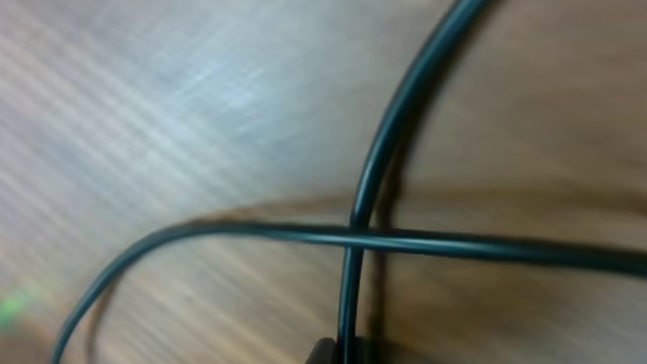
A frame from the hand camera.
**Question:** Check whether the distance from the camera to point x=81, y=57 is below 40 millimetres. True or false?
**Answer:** False

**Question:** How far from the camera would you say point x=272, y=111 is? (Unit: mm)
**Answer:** 86 millimetres

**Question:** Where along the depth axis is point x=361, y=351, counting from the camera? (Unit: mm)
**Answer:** 85 millimetres

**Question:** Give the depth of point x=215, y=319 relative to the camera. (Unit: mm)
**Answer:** 119 millimetres

